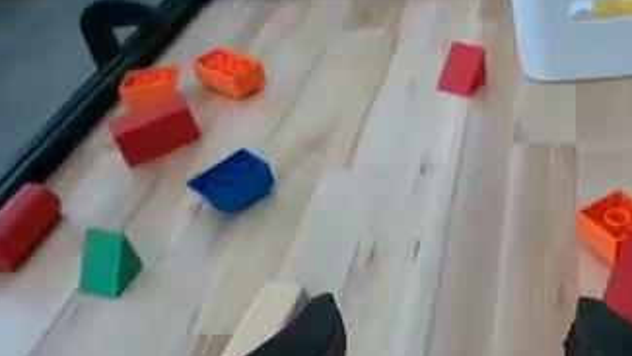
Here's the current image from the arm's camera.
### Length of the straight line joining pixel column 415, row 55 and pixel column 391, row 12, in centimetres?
Best guess: 9.7cm.

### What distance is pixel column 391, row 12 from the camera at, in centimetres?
63.4cm, roughly.

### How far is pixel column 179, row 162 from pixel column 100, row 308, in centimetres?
Estimated: 14.5cm.

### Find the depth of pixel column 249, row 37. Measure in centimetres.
It's about 65.6cm away.

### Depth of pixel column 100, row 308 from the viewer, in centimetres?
Its depth is about 39.4cm.

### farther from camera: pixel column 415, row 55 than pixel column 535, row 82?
yes

